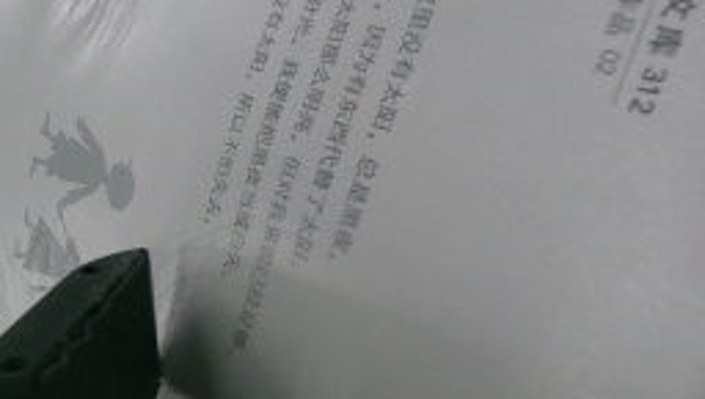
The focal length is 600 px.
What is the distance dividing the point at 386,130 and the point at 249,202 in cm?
2.3

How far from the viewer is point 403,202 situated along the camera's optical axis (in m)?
0.075

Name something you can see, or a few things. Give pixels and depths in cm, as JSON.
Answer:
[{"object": "cover", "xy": [505, 191], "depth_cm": 7.0}]

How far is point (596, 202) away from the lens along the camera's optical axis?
0.065 metres

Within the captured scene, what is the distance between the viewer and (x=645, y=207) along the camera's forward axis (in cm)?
6.3

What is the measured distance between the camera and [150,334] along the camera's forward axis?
3.34 inches

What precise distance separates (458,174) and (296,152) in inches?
0.96

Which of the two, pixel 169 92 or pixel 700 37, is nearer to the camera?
pixel 700 37

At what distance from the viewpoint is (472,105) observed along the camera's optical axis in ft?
0.243

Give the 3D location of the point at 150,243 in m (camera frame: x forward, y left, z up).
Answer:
(0.097, 0.034, -0.007)

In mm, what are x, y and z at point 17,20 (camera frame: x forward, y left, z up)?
(145, 82, 44)

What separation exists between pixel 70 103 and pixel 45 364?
2.93 inches

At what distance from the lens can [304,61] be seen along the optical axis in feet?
0.289

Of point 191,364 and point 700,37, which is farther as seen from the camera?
point 191,364

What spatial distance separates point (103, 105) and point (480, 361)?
8.4 cm

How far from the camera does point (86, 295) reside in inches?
2.91

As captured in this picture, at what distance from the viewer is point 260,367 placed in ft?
0.267
